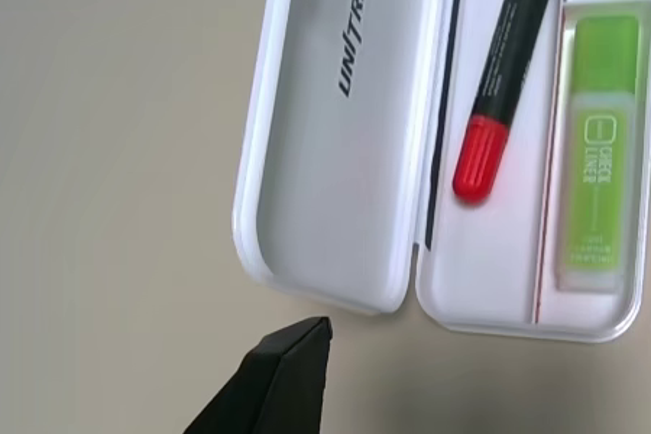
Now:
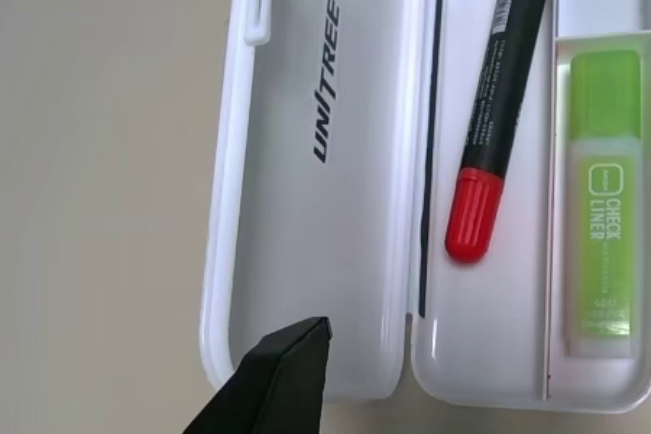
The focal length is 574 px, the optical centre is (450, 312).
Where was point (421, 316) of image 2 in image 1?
[427, 248]
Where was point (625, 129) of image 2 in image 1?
[621, 86]
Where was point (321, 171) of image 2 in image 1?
[345, 104]
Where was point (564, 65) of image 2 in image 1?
[571, 29]
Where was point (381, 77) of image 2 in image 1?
[403, 30]
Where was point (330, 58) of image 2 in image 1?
[358, 6]
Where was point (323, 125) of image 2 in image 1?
[348, 63]
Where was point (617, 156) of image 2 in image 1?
[612, 110]
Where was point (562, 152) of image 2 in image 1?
[563, 106]
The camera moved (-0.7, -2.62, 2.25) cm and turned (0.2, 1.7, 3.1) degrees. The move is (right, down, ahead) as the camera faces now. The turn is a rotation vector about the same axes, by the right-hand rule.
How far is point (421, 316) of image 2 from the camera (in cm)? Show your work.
Match in image 1: (427, 248)
Lens distortion: small
Corrected for the turn = (427, 248) rotated by (-0.2, -1.7, -3.1) degrees = (407, 252)
Disparity in y = 252 - 316 = -64 px
Pixels from centre = 252 - 312 = -60 px
Depth = (focal length * move down - pixels from centre * move ahead) / disparity = (574 * (-2.62) - (-60) * 2.25) / (-64) = (-1503.88 - (-135)) / (-64) = -1368.88 / (-64) = 21.4 cm
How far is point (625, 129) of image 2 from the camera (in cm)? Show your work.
Match in image 1: (621, 86)
Lens distortion: small
Corrected for the turn = (621, 86) rotated by (-0.2, -1.7, -3.1) degrees = (590, 82)
Disparity in y = 82 - 129 = -47 px
Pixels from centre = 82 - 312 = -230 px
Depth = (focal length * move down - pixels from centre * move ahead) / disparity = (574 * (-2.62) - (-230) * 2.25) / (-47) = (-1503.88 - (-517.5)) / (-47) = -986.38 / (-47) = 21.0 cm
